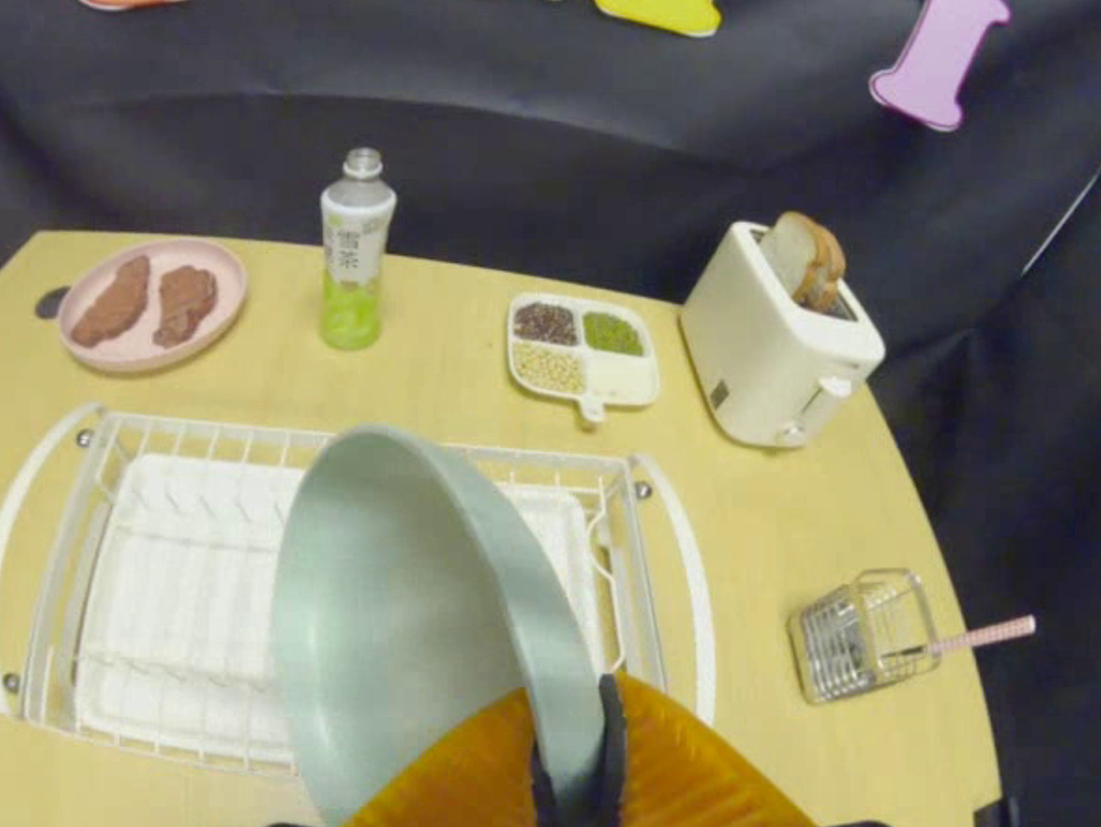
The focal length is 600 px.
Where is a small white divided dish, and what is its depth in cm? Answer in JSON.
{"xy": [583, 351], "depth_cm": 62.4}
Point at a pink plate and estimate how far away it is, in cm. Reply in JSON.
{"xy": [152, 305], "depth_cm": 48.6}
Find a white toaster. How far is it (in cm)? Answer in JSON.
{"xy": [773, 342], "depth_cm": 52.7}
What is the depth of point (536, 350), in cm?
60.4
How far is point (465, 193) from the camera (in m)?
0.69
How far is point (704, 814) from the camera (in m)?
0.08
